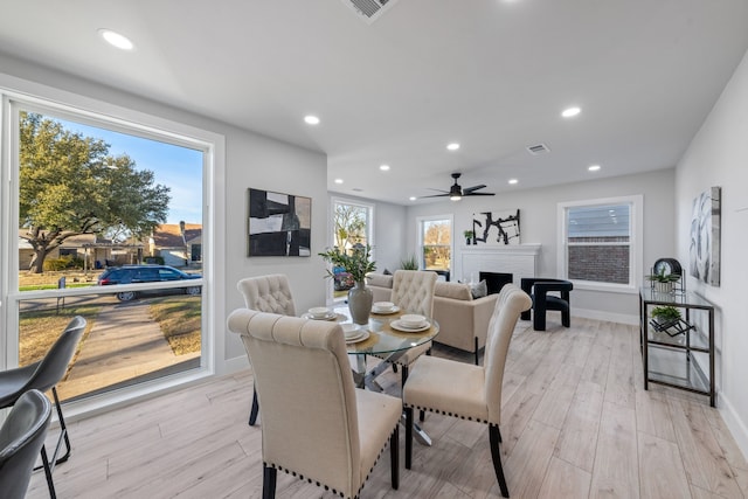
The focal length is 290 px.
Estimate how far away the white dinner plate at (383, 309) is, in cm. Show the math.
Opposite edges: (371, 308), (399, 309)
Physical span: about 23.7 cm
Apparent span = sqrt((399 - 371)^2 + (309 - 308)^2) = 28 px
Depth = focal length * physical span / apparent span = 290 * 23.7 / 28 = 245.5 cm
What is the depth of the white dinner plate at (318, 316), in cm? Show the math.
Opposite edges: (303, 314), (337, 317)
Physical span: about 26.7 cm
Apparent span = sqrt((337 - 303)^2 + (317 - 314)^2) = 34 px
Depth = focal length * physical span / apparent span = 290 * 26.7 / 34 = 227.7 cm
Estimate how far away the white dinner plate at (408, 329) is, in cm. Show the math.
Opposite edges: (389, 325), (429, 327)
Physical span: about 27.5 cm
Apparent span = sqrt((429 - 389)^2 + (327 - 325)^2) = 40 px
Depth = focal length * physical span / apparent span = 290 * 27.5 / 40 = 199.4 cm
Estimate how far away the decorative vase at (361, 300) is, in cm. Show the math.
Opposite edges: (360, 281), (360, 325)
Physical span: about 32.1 cm
Apparent span = 325 - 281 = 44 px
Depth = focal length * physical span / apparent span = 290 * 32.1 / 44 = 211.6 cm
